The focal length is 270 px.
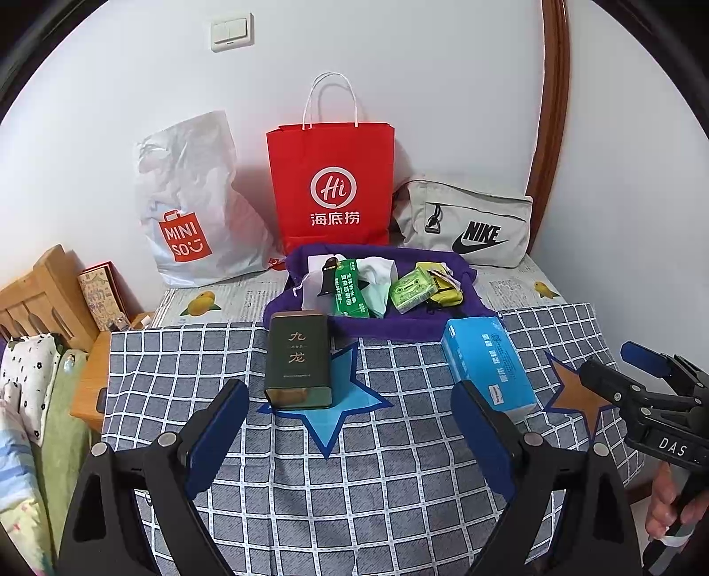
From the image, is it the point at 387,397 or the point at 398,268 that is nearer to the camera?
the point at 387,397

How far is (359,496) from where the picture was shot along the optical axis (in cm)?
25.0

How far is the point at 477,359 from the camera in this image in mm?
319

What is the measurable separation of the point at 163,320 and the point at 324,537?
18.03 inches

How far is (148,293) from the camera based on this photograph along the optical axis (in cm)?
67.6

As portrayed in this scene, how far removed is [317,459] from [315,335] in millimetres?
155

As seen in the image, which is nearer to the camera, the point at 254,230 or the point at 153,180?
the point at 153,180

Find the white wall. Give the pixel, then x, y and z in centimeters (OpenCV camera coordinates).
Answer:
(399, 80), at (10.8, -49.3, 43.0)

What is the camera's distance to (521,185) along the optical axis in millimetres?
639

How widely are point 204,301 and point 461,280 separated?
1.623 feet

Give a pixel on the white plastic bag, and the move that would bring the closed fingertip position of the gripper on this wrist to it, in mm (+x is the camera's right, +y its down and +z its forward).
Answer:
(195, 208), offset (-249, -195, 239)

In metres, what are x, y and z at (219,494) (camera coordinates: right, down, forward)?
(-0.152, 0.218, 0.236)

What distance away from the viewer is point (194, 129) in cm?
28.9

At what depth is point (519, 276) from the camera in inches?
21.79

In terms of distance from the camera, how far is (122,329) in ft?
1.92

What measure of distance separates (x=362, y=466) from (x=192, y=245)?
0.43 m

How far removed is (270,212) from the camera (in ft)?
1.95

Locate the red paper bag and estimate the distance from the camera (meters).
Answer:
(331,186), 0.469 meters

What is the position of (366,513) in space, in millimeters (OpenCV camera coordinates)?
(18, 225, 236)

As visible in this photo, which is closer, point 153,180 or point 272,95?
point 153,180
